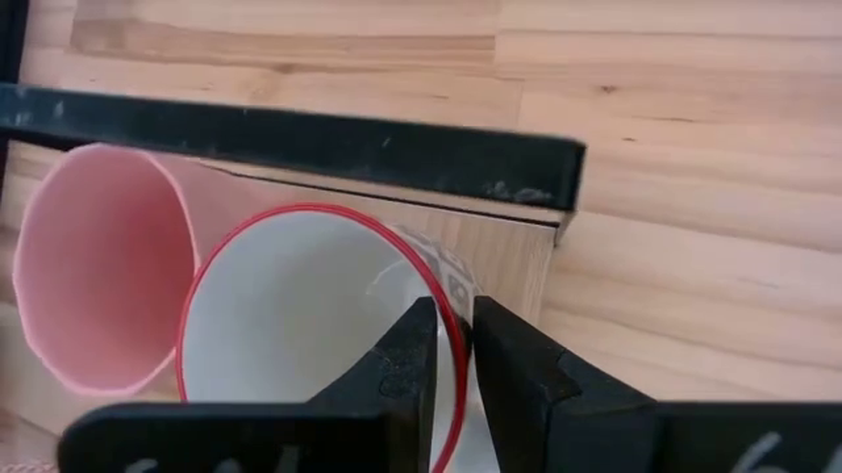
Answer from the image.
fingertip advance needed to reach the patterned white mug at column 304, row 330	3.1 cm
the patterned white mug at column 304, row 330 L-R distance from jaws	Left by 5.0 cm
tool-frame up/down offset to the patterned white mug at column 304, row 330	Down by 2.5 cm
